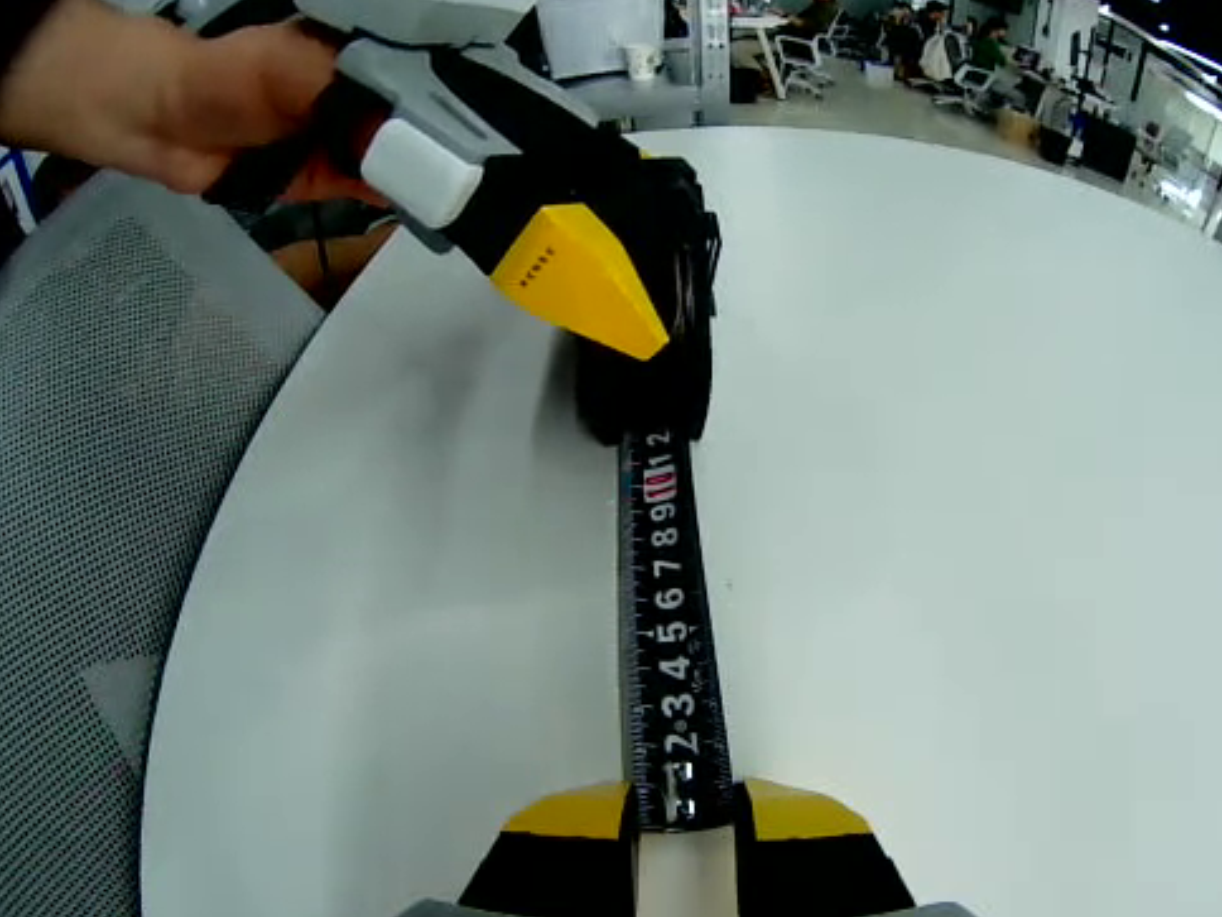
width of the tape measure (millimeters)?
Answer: 23 millimetres
